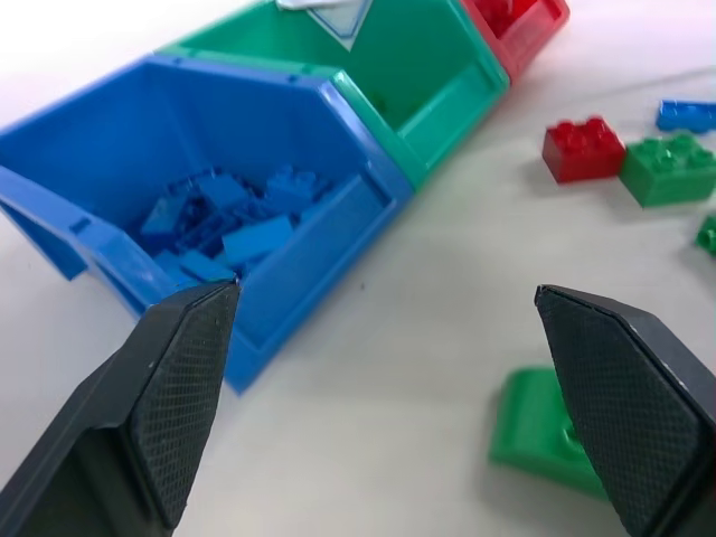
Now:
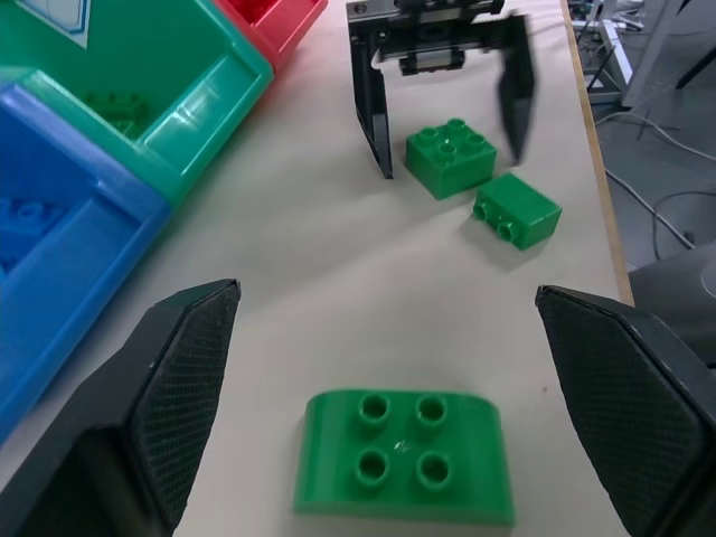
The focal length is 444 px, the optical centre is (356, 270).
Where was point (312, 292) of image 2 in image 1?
[519, 287]
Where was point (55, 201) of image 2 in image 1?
[326, 173]
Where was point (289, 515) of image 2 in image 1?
[481, 462]
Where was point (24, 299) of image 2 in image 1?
[309, 242]
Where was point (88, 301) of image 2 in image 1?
[349, 254]
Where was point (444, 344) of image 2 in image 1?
hidden
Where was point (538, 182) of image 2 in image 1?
out of view
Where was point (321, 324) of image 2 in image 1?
[525, 316]
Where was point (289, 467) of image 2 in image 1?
[485, 425]
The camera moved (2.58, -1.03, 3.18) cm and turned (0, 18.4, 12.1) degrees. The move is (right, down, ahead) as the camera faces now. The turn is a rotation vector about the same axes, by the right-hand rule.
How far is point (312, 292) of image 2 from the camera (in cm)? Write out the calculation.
Same point in image 1: (519, 287)
Lens distortion: small
Without the rotation = (519, 287) rotated by (0, -18.4, -12.1) degrees = (371, 268)
Shift in x = 371 - 312 = 59 px
Pixels from centre = 371 - 356 = 15 px
Depth = (focal length * move right - pixels from centre * move ahead) / shift = (444 * 2.58 - 15 * 3.18) / 59 = (1145.52 - 47.7) / 59 = 1097.82 / 59 = 18.6 cm
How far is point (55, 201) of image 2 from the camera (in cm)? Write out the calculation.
Same point in image 1: (326, 173)
Lens distortion: small
Without the rotation = (326, 173) rotated by (0, -18.4, -12.1) degrees = (153, 190)
Shift in x = 153 - 55 = 98 px
Pixels from centre = 153 - 356 = -203 px
Depth = (focal length * move right - pixels from centre * move ahead) / shift = (444 * 2.58 - (-203) * 3.18) / 98 = (1145.52 - (-645.54)) / 98 = 1791.06 / 98 = 18.3 cm
